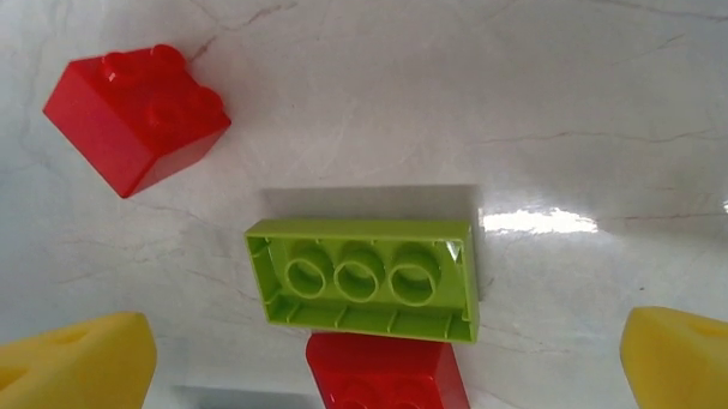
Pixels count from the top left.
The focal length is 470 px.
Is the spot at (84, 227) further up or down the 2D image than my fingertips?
up
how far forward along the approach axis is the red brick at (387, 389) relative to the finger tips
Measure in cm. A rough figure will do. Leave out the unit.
2
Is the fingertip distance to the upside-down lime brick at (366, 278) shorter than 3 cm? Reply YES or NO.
NO
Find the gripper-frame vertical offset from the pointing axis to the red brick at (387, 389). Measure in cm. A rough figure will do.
4 down
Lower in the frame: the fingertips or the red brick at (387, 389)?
the red brick at (387, 389)
